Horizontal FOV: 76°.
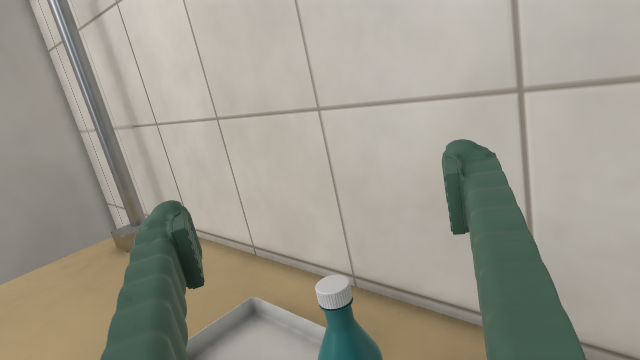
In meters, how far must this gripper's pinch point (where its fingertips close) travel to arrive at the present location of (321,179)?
0.456

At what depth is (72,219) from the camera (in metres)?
1.555

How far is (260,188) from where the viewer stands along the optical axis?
2.715 feet

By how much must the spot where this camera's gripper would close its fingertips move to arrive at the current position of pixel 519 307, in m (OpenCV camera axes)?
(0.048, 0.017, -0.138)

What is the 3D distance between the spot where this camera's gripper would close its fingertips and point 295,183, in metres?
0.510

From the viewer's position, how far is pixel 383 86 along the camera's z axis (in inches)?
21.18

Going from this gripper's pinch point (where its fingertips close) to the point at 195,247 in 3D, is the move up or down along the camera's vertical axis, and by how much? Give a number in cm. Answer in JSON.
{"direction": "down", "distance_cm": 2.2}

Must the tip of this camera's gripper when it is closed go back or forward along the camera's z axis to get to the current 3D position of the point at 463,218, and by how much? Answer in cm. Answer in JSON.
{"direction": "back", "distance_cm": 4.0}

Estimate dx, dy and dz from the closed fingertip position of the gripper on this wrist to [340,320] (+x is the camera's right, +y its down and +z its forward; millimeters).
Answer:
(19, 113, 134)

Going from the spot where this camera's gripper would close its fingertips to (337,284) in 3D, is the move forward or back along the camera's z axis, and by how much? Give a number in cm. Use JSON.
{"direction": "forward", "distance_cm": 13.5}

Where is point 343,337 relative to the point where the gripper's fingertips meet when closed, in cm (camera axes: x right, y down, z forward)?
(2.2, 13.0, 13.6)

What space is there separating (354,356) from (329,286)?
67mm

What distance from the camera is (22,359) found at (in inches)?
28.62

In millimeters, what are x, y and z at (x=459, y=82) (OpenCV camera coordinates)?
(160, -112, 465)

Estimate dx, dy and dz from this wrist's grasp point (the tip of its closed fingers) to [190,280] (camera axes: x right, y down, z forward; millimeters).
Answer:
(-63, 36, -35)

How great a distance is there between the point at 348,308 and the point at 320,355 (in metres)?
0.059

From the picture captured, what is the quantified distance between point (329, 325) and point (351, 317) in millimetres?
22

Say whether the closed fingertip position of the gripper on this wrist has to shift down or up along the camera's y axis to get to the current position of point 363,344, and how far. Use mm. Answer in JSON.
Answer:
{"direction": "down", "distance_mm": 138}

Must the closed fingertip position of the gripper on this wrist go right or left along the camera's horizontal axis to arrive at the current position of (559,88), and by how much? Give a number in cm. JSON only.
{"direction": "right", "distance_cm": 23.5}

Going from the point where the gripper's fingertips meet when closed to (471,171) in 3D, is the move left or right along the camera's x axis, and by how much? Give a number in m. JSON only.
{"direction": "right", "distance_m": 0.072}
